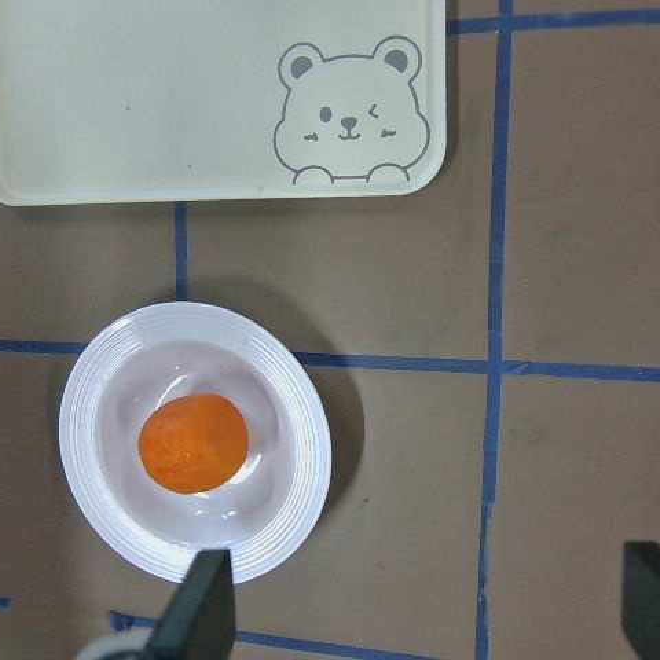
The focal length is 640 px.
- Where is the white round plate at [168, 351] relative to my fingertips, in my own frame (cm)? Round it.
- For the tool tip to get to the white round plate, move it 17 cm to the left, 1 cm up and 33 cm forward.
- How far past the fingertips, in the pointing direction, is the orange (cm)? Round it.
- The approach depth from the fingertips to the orange is about 28 cm.
- Looking at this frame, should the TCP go left to align with the orange? Yes or no?
- Yes
